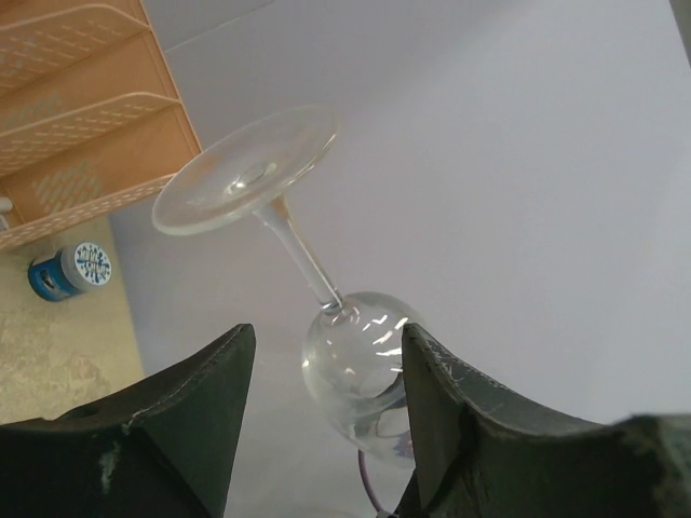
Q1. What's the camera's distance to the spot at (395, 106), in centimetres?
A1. 66.7 centimetres.

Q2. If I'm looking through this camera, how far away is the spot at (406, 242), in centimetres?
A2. 66.3 centimetres.

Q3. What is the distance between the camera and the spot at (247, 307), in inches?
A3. 26.6 inches.

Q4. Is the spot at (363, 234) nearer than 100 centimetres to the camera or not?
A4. Yes.

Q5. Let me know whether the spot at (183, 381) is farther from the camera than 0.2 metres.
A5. No.

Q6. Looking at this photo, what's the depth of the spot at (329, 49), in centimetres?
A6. 68.8 centimetres.

